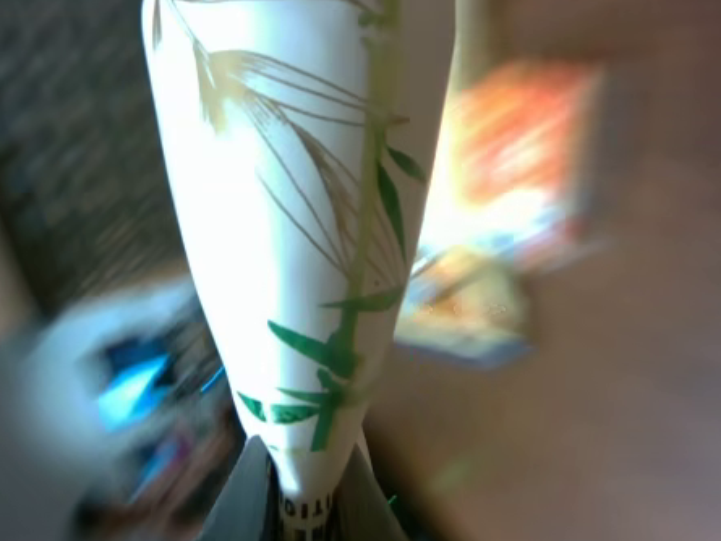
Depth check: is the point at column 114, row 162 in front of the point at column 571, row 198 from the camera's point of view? No.
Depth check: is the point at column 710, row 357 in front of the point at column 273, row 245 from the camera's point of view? No.
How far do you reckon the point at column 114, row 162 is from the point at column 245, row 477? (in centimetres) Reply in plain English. Estimated: 40.5cm.
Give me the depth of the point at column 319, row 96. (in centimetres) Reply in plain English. 7.3cm, roughly.
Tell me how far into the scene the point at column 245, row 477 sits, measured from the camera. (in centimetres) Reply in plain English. It's about 7.5cm away.
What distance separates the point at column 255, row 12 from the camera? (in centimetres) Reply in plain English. It's 6.9cm away.
